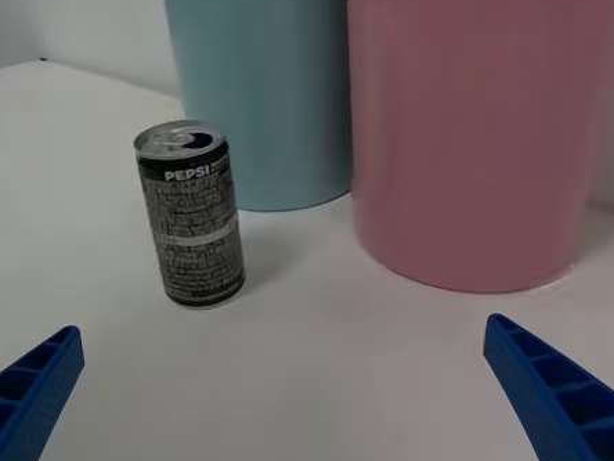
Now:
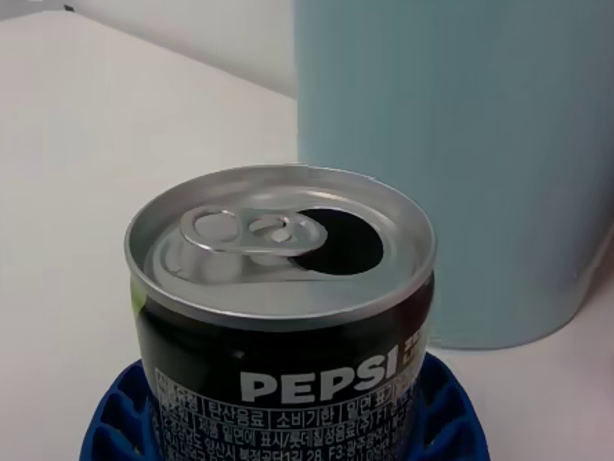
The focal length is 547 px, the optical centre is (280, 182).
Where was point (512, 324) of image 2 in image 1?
[292, 199]
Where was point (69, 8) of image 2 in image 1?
[43, 59]
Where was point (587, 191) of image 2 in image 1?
[308, 117]
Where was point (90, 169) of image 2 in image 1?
[61, 154]
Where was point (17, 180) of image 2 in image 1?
[12, 162]
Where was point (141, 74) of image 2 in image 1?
[97, 100]
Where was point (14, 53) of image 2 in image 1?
[2, 92]
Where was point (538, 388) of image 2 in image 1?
[303, 228]
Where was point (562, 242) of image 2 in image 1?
[304, 147]
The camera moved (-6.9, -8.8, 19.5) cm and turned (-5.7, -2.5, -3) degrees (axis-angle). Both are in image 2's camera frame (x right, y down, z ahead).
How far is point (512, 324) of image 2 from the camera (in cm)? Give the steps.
In image 1: (292, 199)
Lens distortion: small
Without the rotation = (292, 199) rotated by (5.7, 2.5, 3) degrees = (316, 146)
Parallax in x = 316 - 512 = -196 px
Pixels from centre = 316 - 280 = 36 px
Depth = (focal length * move right - pixels from centre * move ahead) / parallax = (547 * (-6.9) - 36 * 19.5) / (-196) = (-3774.3 - 702) / (-196) = -4476.3 / (-196) = 22.8 cm
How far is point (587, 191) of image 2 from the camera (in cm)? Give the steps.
In image 1: (308, 117)
Lens distortion: small
Without the rotation = (308, 117) rotated by (5.7, 2.5, 3) degrees = (338, 63)
Parallax in x = 338 - 587 = -249 px
Pixels from centre = 338 - 280 = 58 px
Depth = (focal length * move right - pixels from centre * move ahead) / parallax = (547 * (-6.9) - 58 * 19.5) / (-249) = (-3774.3 - 1131) / (-249) = -4905.3 / (-249) = 19.7 cm
